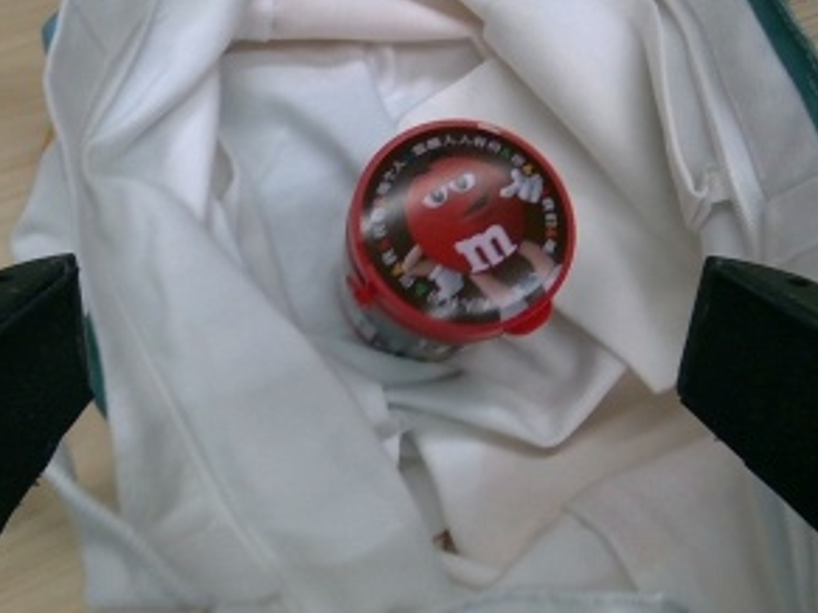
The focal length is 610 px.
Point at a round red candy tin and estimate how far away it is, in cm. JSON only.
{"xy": [462, 226], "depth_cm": 17.0}
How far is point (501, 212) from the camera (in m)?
0.17
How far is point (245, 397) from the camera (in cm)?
17.0
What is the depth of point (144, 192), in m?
0.20
